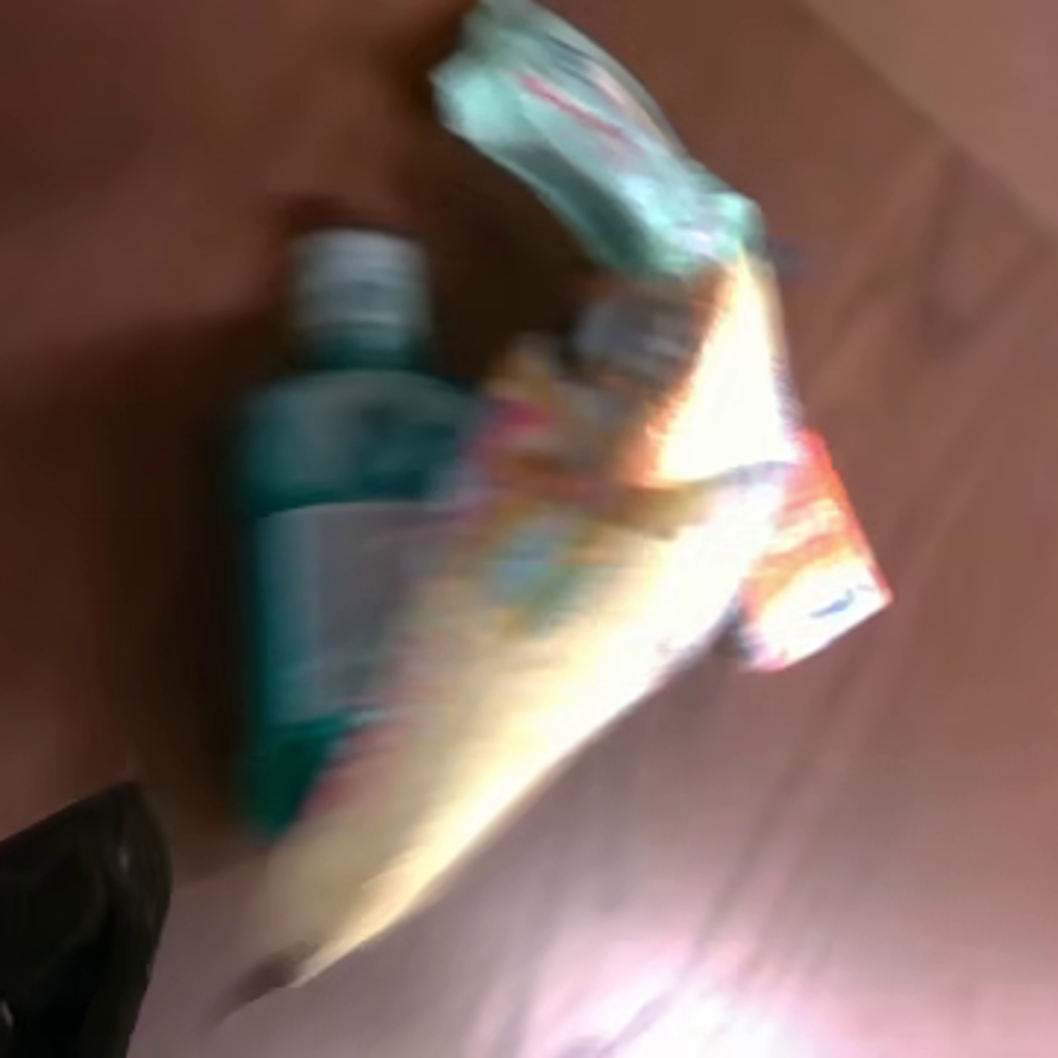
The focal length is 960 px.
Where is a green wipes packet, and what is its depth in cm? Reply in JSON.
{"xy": [542, 101], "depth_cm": 32.4}
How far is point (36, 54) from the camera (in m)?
0.284
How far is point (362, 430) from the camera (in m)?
0.286
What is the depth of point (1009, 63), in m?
0.390
